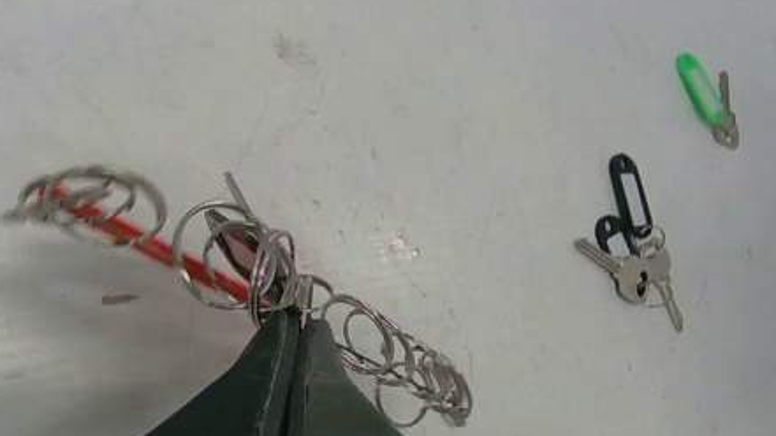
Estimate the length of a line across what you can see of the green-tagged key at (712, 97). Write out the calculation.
True span ≈ 6.4 cm
Endpoints: (693, 55), (735, 146)
Span in pixels = √((735 − 693)² + (146 − 55)²) = 100 px
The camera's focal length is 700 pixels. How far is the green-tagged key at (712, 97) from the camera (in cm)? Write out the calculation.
Distance from the camera = focal length × true span / span in pixels = 700 × 6.4 / 100 = 44.8 cm
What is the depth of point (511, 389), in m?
0.320
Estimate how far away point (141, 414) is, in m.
0.244
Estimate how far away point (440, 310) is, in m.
0.311
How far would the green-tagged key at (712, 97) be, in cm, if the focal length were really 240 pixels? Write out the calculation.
Distance from the camera = focal length × true span / span in pixels = 240 × 6.4 / 100 = 15.4 cm
